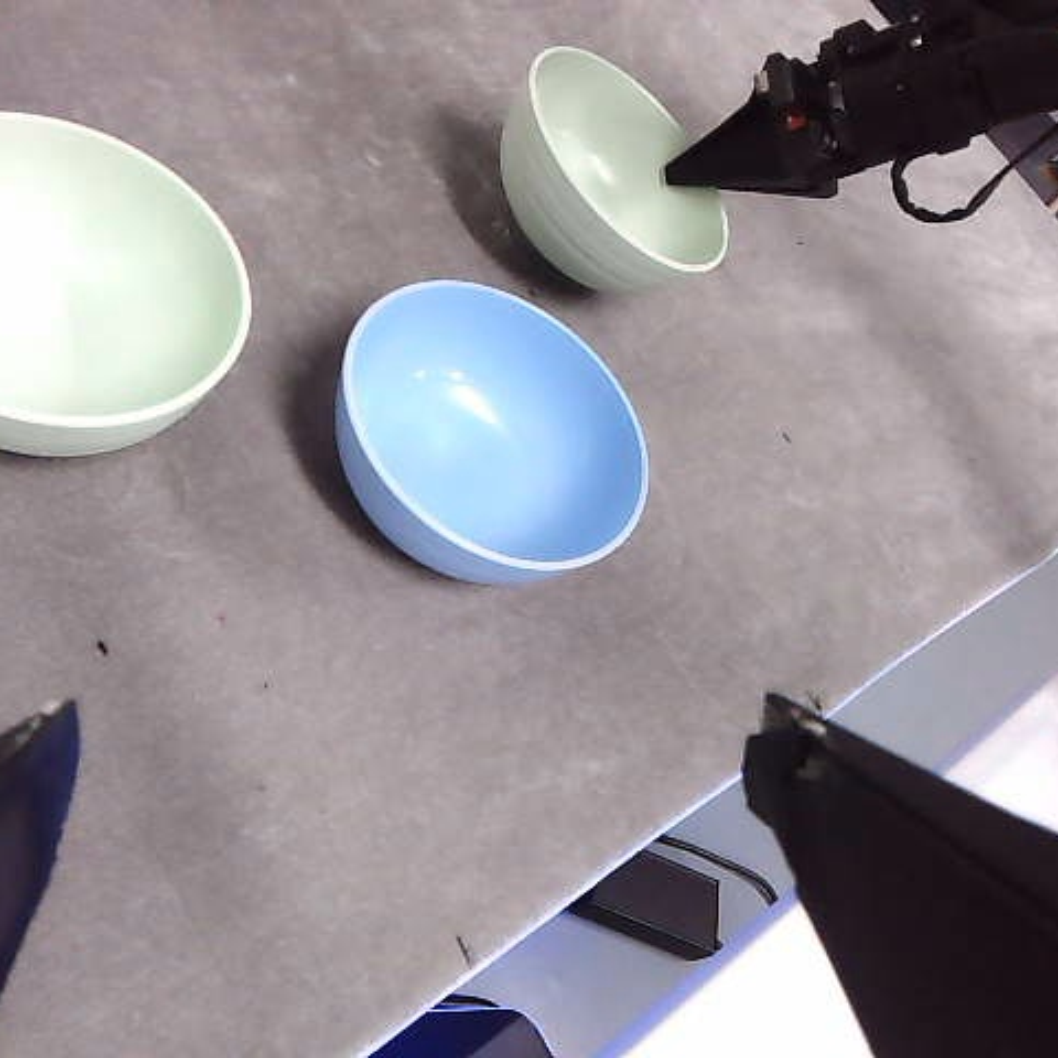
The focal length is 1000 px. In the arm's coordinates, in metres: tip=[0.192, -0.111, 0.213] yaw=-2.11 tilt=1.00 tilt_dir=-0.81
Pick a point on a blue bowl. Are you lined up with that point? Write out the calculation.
Blue bowl: pixel (494, 430)
Going straight down, the gripper lands at: (148, 993)
Gap right in the image ≈ 0.119 m
Gap up in the image ≈ 0.238 m
Image right, in the arm's axes = (cos(yaw), sin(yaw)) = (cos(-2.11), sin(-2.11)) = (-0.513, -0.858)
Image up, in the arm's axes = (-sin(yaw), cos(yaw)) = (0.858, -0.513)
Move = gap right × image right + gap up × image up = 0.119 × (-0.513, -0.858) + 0.238 × (0.858, -0.513) = (0.143, -0.224) m
Goal = tip + move = (0.192, -0.111) + (0.143, -0.224) = (0.335, -0.335) m
Length of the move = √(0.143² + (-0.224)²) = 0.266 m
Lined up (within 0.02 m)? 0.266 ≥ 0.02, so no
